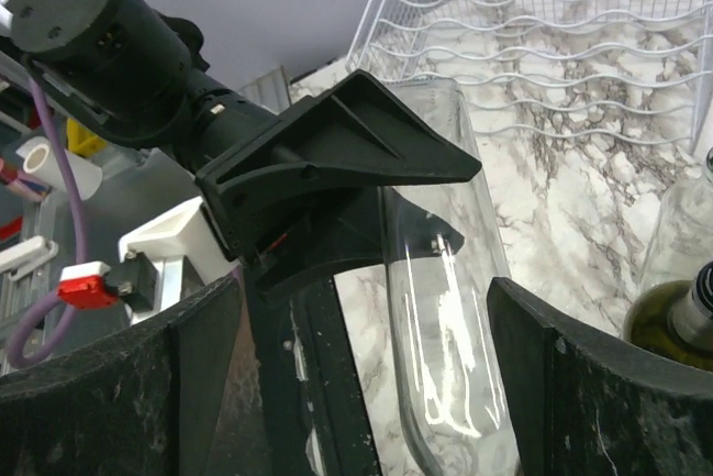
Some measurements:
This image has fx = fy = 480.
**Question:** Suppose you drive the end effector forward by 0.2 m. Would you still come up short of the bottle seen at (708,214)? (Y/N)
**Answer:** N.

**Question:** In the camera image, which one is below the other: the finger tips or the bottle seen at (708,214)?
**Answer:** The finger tips.

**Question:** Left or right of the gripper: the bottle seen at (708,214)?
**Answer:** Right.

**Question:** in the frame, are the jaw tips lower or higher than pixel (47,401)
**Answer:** Higher.

